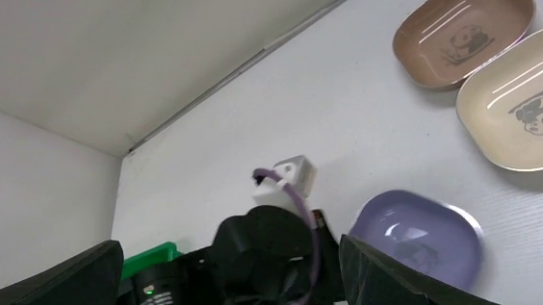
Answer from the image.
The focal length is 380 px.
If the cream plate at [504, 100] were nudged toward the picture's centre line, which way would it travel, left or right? left
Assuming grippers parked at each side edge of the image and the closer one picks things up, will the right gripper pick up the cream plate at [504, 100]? yes
